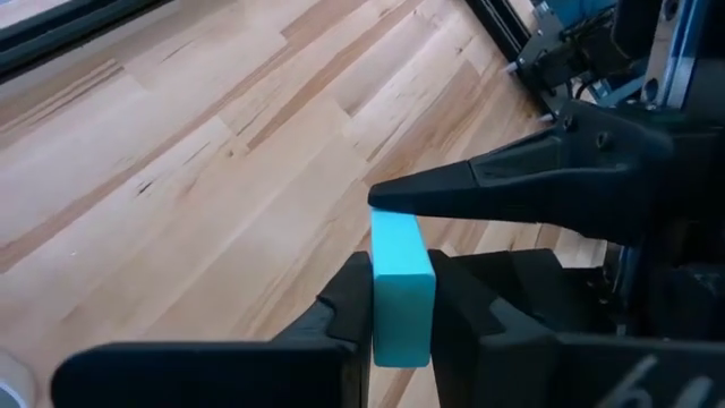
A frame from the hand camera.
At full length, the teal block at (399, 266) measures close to 4 cm.
